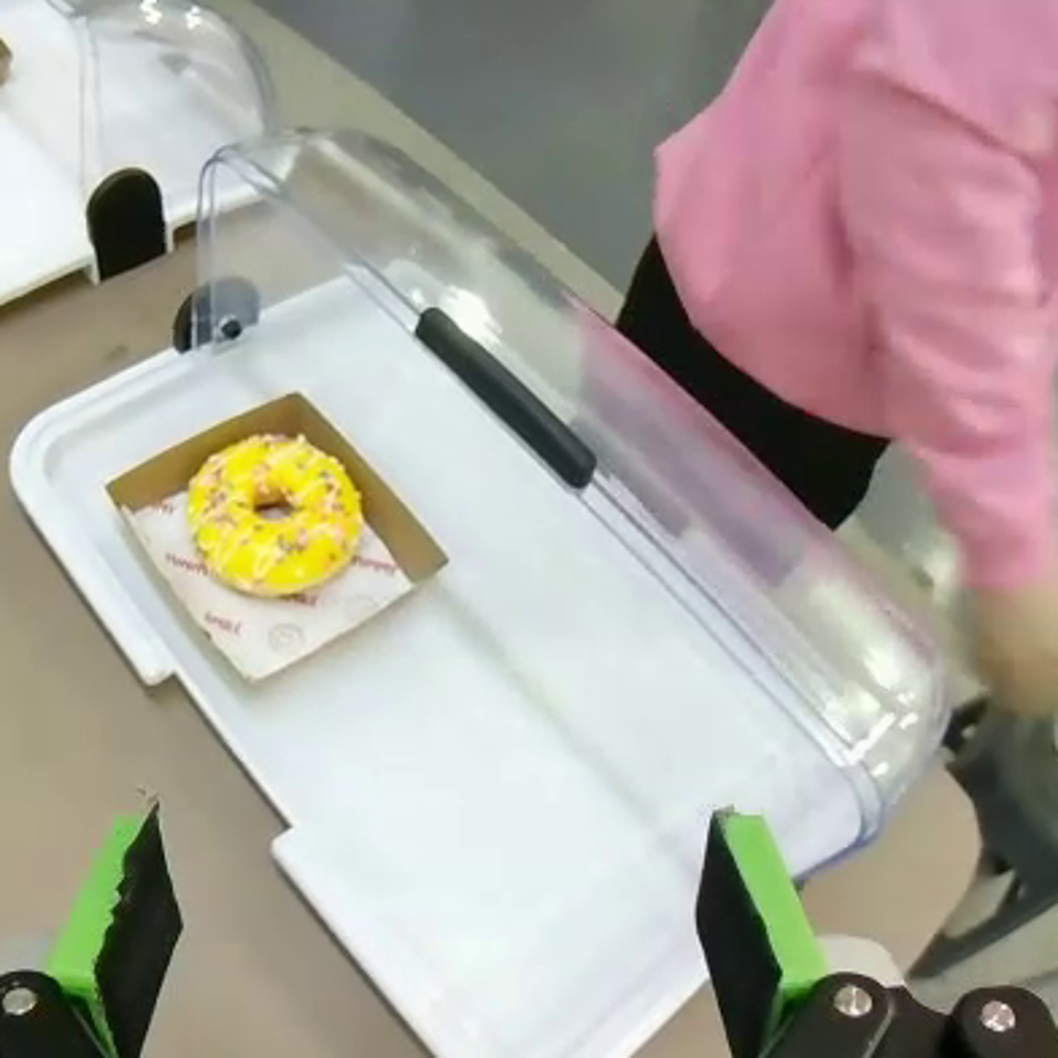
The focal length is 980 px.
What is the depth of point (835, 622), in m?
0.349
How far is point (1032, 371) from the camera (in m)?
0.417
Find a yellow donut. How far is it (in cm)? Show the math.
Position in the image: (298, 546)
Edges: (187, 515), (360, 515)
Size in the image = 360 - 187 = 173 px
Real size ~ 9.2 cm
Depth = focal length * real size / size in the image = 980 * 9.2 / 173 = 52.1 cm
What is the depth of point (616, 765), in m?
0.494
